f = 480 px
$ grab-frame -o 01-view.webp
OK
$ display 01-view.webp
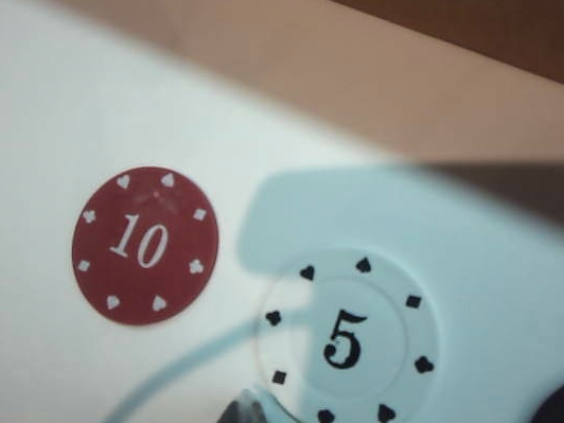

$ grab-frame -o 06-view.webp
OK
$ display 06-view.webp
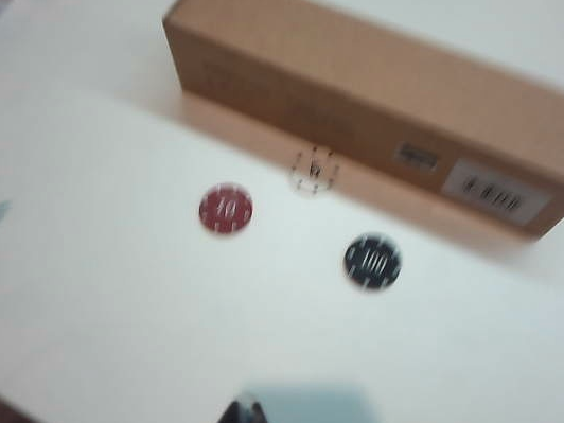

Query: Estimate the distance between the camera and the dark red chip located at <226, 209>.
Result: Approximately 13.7 inches.
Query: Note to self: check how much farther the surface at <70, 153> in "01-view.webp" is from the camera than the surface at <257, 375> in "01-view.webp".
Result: The surface at <70, 153> in "01-view.webp" is farther by 0.9 inches.
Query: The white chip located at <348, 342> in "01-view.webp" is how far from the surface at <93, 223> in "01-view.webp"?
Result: The distance is about 2.8 inches.
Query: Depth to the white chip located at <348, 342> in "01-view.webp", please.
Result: Close to 4.1 inches.
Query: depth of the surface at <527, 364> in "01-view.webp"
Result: Its depth is about 3.7 inches.
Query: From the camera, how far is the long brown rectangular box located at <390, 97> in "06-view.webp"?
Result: About 11.8 inches from the camera.
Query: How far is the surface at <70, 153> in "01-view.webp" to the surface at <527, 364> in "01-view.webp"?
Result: Close to 4.7 inches.
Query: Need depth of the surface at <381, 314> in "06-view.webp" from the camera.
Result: The depth is 12.4 inches.
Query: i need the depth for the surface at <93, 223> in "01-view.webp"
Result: Estimated at 4.9 inches.
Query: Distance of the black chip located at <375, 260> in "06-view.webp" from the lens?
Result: Approximately 13.0 inches.
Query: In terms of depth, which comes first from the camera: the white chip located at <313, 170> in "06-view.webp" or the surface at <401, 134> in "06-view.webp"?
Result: the surface at <401, 134> in "06-view.webp"
